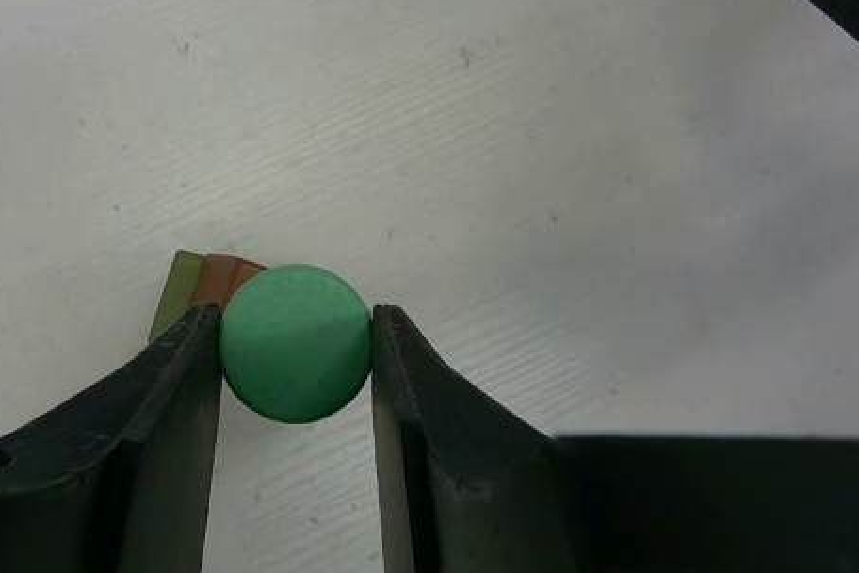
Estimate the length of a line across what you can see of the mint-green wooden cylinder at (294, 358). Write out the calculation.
Real size ≈ 3.0 cm
Edge pixels: (294, 264), (294, 423)
Apparent size = 423 - 264 = 159 px
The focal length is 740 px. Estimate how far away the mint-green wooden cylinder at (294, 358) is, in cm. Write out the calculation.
Distance from the camera = focal length × real size / apparent size = 740 × 3.0 / 159 = 14.0 cm
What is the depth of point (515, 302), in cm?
26.5
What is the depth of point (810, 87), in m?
0.300
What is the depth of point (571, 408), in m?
0.264
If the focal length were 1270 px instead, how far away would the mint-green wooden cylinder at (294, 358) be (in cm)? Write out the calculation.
Distance from the camera = focal length × real size / apparent size = 1270 × 3.0 / 159 = 24.0 cm
